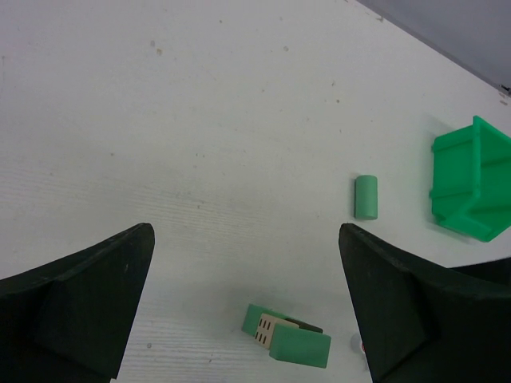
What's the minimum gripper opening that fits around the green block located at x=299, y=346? ~3.0 cm.
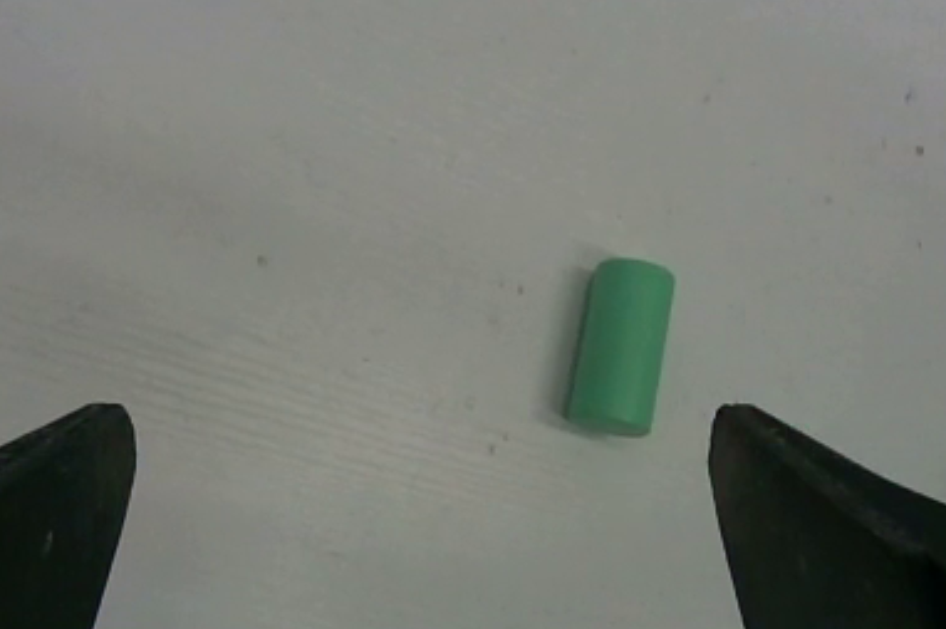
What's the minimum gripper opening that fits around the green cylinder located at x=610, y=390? ~2.9 cm.
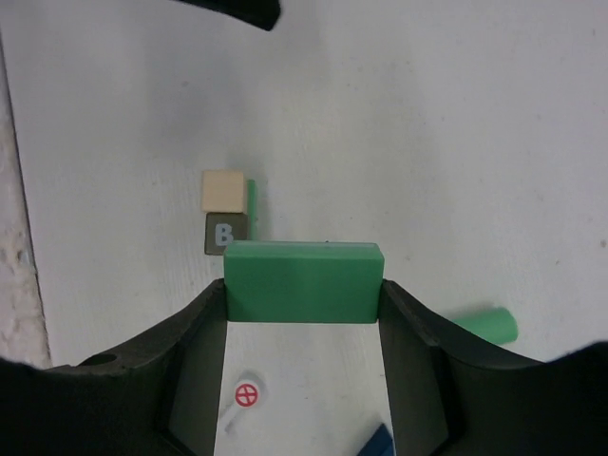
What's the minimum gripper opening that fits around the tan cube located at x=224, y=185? ~3.0 cm.
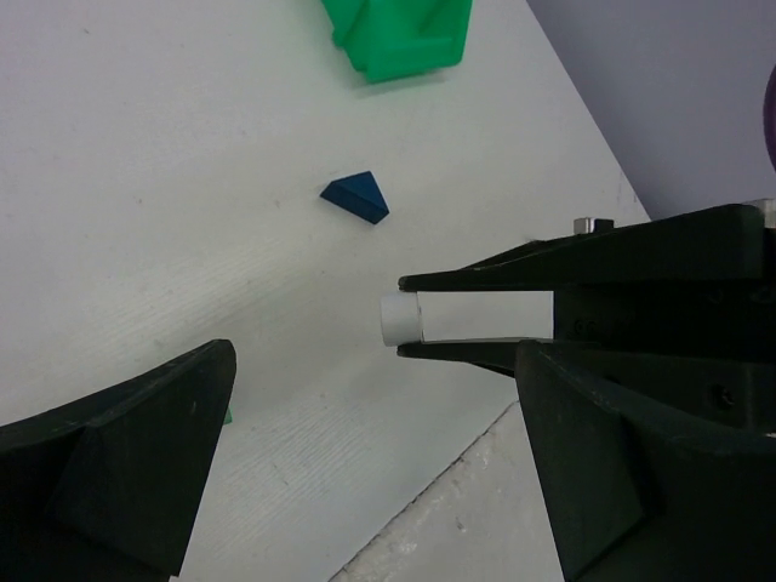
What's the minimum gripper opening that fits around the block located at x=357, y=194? ~4.8 cm.
